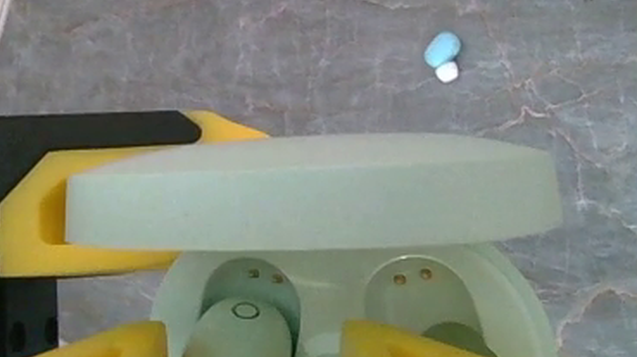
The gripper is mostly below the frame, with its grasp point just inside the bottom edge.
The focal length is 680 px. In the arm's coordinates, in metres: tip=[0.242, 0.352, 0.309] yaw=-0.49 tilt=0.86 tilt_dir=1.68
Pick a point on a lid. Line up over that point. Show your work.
Lid: pixel (323, 190)
Going straight down, the gripper lands at: (254, 351)
Error right in the picture: about 0.023 m
Error up in the picture: about 0.019 m
Picture right, in the arm's axes = (cos(yaw), sin(yaw)) = (cos(-0.49), sin(-0.49)) = (0.882, -0.471)
Picture up, in the arm's axes = (-sin(yaw), cos(yaw)) = (0.471, 0.882)
Move = error right * picture right + error up * picture up = 0.023 * (0.882, -0.471) + 0.019 * (0.471, 0.882) = (0.029, 0.006) m
Goal = tip + move = (0.242, 0.352) + (0.029, 0.006) = (0.271, 0.358) m
Length of the move = sqrt(0.029^2 + 0.006^2) = 0.030 m
Lined up before the move (within 0.02 m)? 0.030 >= 0.02, so no
